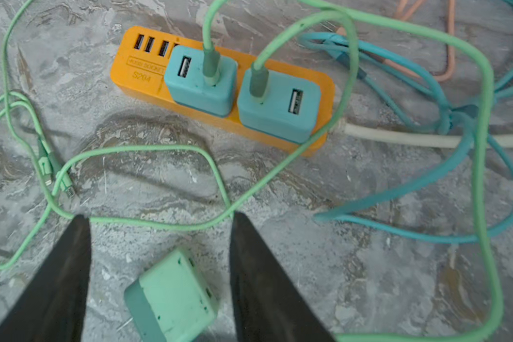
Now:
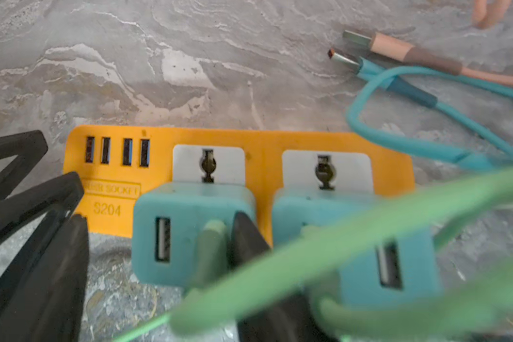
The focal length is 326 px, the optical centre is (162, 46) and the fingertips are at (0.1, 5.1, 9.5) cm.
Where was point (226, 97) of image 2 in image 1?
[234, 43]
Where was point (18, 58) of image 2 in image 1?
out of view
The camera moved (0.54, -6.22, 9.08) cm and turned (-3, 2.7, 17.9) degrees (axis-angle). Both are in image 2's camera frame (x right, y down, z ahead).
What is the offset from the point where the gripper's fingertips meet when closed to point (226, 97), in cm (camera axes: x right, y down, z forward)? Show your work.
In image 1: (234, 43)
Lens distortion: small
Corrected for the turn = (234, 43) rotated by (3, -2.7, -17.9) degrees = (212, 7)
Shift in y = 7 − 97 = -90 px
Pixels from centre = 7 − 46 = -39 px
Depth = (focal length × move down − pixels from centre × move ahead) / shift = (326 × (-6.22) − (-39) × 9.08) / (-90) = (-2027.72 − (-354.12)) / (-90) = -1673.6 / (-90) = 18.6 cm
Right of the camera ≈ 3.7 cm
Down from the camera ≈ 2.7 cm
Offset = (right, down, depth) − fingertips = (3.7, 2.7, 18.6) − (0.1, 5.1, 9.5) = (3.6, -2.4, 9.1) cm
Between the fingers? no
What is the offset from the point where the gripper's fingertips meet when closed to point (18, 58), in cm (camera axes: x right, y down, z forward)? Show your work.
In image 1: out of view, so can't triangulate
Estimated depth ≈ 24.8 cm
Right of the camera = (x − centre x) × depth / focal length = (18 − 162) × 24.8 / 326 = -11.0 cm
Down from the camera = (y − centre y) × depth / focal length = (58 − 46) × 24.8 / 326 = 0.9 cm
Offset = (right, down, depth) − fingertips = (-11.0, 0.9, 24.8) − (0.1, 5.1, 9.5) = (-11.1, -4.2, 15.3) cm
Between the fingers? no
